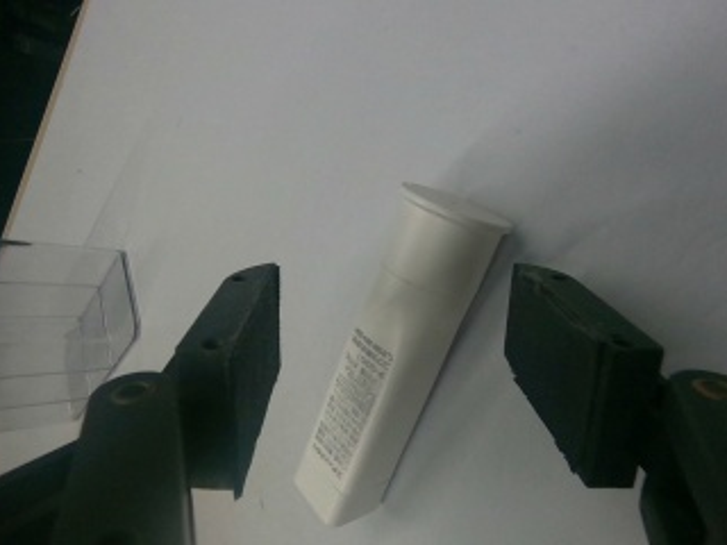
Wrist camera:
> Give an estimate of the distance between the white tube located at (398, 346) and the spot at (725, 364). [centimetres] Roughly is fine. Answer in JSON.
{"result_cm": 7}
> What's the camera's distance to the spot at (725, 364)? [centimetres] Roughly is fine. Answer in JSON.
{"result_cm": 10}
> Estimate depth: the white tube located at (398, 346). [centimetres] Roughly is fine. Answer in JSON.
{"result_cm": 13}
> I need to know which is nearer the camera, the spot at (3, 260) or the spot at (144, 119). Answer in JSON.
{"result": "spot at (3, 260)"}
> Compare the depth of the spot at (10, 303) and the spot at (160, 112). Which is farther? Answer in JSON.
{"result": "spot at (160, 112)"}
